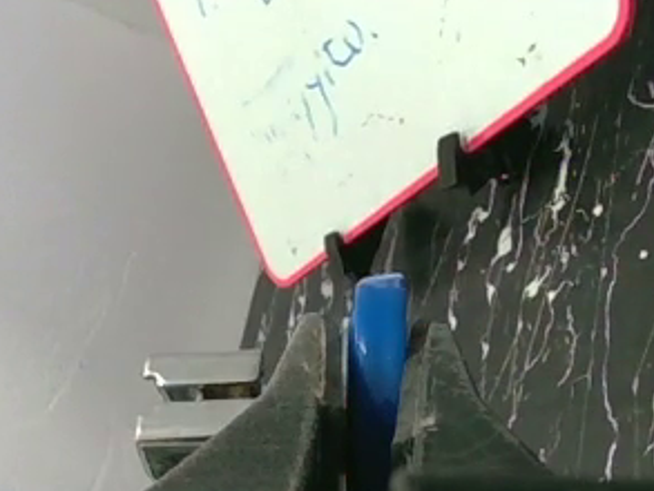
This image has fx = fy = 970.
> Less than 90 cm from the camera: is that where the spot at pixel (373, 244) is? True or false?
True
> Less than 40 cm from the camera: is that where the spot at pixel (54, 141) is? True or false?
False
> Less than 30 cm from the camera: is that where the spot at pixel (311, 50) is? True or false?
False
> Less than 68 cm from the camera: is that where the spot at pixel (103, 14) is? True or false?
False
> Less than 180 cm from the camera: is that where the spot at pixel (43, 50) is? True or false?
True
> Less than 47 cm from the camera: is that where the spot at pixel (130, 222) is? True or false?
False
